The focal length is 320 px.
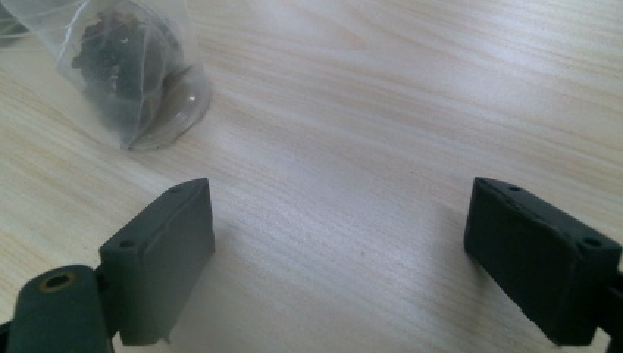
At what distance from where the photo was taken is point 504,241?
0.076 m

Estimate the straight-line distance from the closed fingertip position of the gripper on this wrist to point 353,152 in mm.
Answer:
19

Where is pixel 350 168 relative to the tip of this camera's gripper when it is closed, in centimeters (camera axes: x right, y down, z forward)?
(0.6, -0.9, 0.5)

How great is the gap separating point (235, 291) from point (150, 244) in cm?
4.2

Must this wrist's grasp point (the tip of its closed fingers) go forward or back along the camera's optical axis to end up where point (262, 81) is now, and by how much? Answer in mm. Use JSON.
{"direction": "forward", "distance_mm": 24}

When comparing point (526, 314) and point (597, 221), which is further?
point (597, 221)

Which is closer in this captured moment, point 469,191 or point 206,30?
point 469,191

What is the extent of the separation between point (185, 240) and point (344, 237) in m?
0.051

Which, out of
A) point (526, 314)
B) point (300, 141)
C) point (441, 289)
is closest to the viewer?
point (526, 314)

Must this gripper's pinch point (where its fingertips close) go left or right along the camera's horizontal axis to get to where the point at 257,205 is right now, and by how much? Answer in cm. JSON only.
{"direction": "left", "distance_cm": 2.7}

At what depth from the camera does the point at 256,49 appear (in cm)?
14.4

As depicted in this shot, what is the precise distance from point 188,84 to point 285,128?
45 millimetres

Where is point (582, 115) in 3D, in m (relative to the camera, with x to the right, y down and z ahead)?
(0.110, -0.025, 0.128)

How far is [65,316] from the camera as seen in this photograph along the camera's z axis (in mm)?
50

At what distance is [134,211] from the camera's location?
10.9 centimetres

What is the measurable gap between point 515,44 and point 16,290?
0.211 meters

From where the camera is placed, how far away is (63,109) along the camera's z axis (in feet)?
0.419

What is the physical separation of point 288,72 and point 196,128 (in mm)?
46

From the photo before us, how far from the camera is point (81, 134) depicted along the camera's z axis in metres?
0.123

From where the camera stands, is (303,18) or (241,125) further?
(303,18)

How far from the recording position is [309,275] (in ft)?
0.328

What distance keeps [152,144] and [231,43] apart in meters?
0.060

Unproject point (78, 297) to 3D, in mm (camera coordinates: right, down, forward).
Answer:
(-40, 21, 54)

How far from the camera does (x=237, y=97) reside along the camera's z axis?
0.132m

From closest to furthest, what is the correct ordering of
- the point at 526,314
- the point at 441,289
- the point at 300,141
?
the point at 526,314 → the point at 441,289 → the point at 300,141

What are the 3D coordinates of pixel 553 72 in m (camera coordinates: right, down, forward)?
(0.106, -0.045, 0.139)

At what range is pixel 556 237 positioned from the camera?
0.204ft
